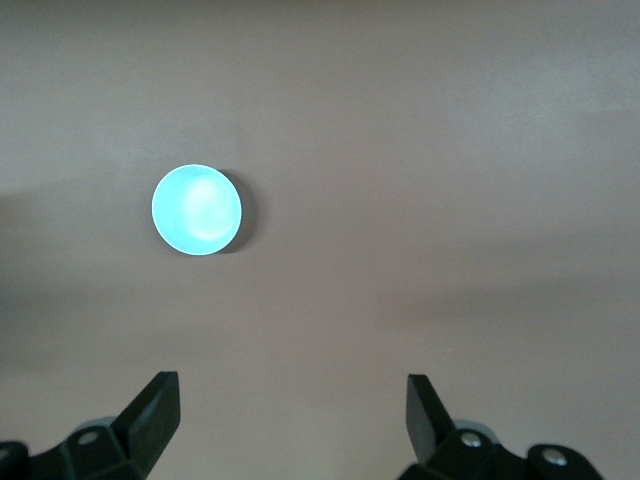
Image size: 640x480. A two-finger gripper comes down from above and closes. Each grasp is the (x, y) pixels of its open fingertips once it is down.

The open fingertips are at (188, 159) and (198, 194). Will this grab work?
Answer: Yes

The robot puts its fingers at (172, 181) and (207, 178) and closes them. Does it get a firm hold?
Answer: No

